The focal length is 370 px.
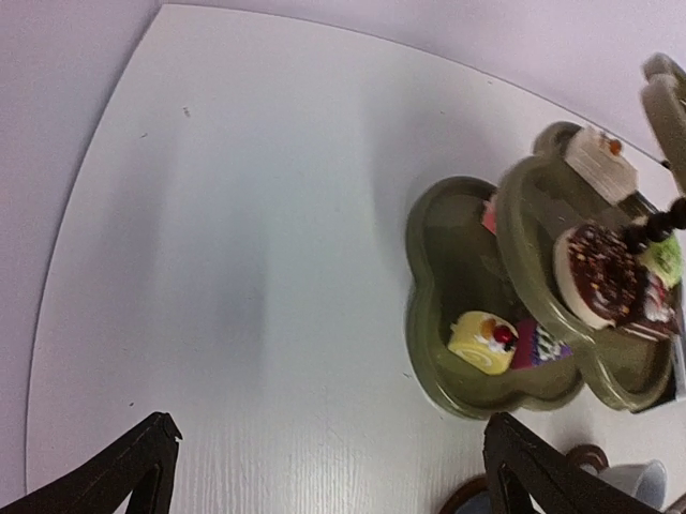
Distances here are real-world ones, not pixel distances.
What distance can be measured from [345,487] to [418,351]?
0.131 metres

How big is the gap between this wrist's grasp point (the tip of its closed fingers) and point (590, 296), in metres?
0.178

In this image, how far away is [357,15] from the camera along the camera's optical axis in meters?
0.432

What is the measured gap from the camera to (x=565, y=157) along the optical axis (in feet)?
0.846

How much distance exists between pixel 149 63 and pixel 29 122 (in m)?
0.189

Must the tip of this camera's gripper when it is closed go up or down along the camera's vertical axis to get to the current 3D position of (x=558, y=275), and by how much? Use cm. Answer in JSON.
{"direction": "up", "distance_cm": 3.7}

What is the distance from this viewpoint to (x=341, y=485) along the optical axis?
0.254m

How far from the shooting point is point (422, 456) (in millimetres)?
277

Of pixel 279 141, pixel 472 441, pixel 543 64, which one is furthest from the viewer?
pixel 543 64

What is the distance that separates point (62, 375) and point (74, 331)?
3.8cm

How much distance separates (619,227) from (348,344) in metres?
0.256

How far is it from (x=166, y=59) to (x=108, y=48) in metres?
0.073

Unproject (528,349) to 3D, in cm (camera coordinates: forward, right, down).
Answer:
(30.5, 18.6, 9.4)

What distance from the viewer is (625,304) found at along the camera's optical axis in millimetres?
179

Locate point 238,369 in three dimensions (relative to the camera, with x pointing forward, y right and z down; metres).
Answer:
(0.267, -0.073, 0.092)

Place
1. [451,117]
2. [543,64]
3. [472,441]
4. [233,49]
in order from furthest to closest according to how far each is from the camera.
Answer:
[543,64] > [451,117] > [233,49] > [472,441]

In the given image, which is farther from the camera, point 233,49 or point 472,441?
point 233,49

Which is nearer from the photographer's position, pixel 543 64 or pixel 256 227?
pixel 256 227

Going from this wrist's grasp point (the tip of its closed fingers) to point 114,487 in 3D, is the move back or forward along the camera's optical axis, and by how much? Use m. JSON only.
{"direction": "back", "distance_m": 0.034}

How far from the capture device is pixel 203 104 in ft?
1.119

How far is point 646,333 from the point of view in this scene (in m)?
0.199

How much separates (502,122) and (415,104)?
14.0cm

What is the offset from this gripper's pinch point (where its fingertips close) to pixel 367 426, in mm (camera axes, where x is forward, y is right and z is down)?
(183, 29, 92)

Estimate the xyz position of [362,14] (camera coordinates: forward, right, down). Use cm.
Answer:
(43.0, 4.1, -32.5)

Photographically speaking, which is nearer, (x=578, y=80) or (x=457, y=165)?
(x=457, y=165)

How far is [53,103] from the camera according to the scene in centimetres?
22.2

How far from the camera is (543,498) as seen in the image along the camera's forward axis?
0.192 ft
